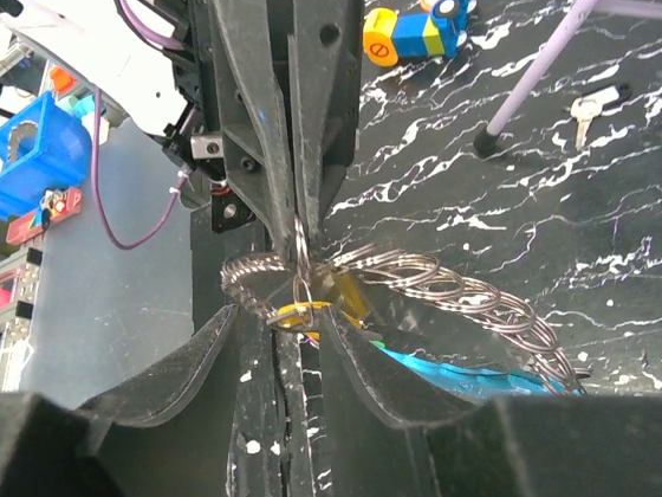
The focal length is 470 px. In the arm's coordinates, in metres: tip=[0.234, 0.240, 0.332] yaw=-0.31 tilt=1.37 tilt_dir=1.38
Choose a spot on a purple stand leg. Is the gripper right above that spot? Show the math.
Purple stand leg: pixel (485, 143)
Spot straight below the gripper: (472, 424)
Error right in the picture: about 0.063 m
Error up in the picture: about 0.261 m
Picture right, in the arm's axes = (cos(yaw), sin(yaw)) = (cos(-0.31), sin(-0.31)) = (0.952, -0.305)
Picture up, in the arm's axes = (-sin(yaw), cos(yaw)) = (0.305, 0.952)
Move = error right * picture right + error up * picture up = 0.063 * (0.952, -0.305) + 0.261 * (0.305, 0.952) = (0.140, 0.229) m
Goal = tip + move = (0.234, 0.240) + (0.140, 0.229) = (0.374, 0.469) m
Length of the move = sqrt(0.140^2 + 0.229^2) = 0.268 m
Lined up (within 0.02 m)? 0.268 >= 0.02, so no
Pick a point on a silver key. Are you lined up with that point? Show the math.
Silver key: pixel (584, 110)
Spot straight below the gripper: (472, 424)
Error right in the picture: about 0.153 m
Error up in the picture: about 0.270 m
Picture right, in the arm's axes = (cos(yaw), sin(yaw)) = (cos(-0.31), sin(-0.31)) = (0.952, -0.305)
Picture up, in the arm's axes = (-sin(yaw), cos(yaw)) = (0.305, 0.952)
Move = error right * picture right + error up * picture up = 0.153 * (0.952, -0.305) + 0.270 * (0.305, 0.952) = (0.228, 0.210) m
Goal = tip + move = (0.234, 0.240) + (0.228, 0.210) = (0.462, 0.450) m
Length of the move = sqrt(0.228^2 + 0.210^2) = 0.310 m
Lined up (within 0.02 m)? 0.310 >= 0.02, so no
